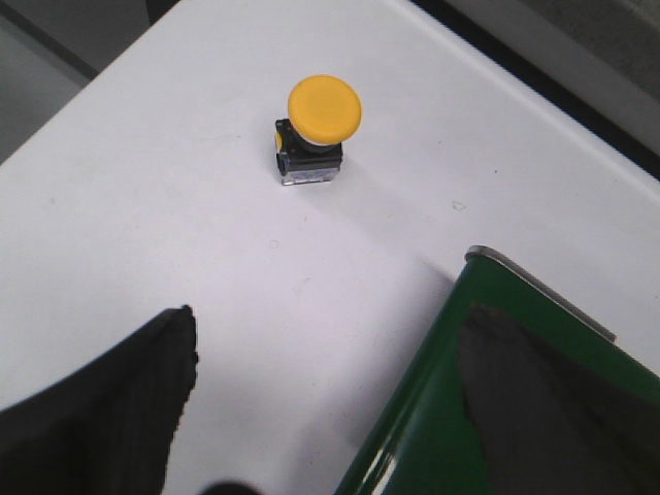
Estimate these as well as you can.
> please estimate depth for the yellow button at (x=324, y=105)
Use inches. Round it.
10 in
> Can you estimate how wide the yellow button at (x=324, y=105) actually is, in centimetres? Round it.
4 cm
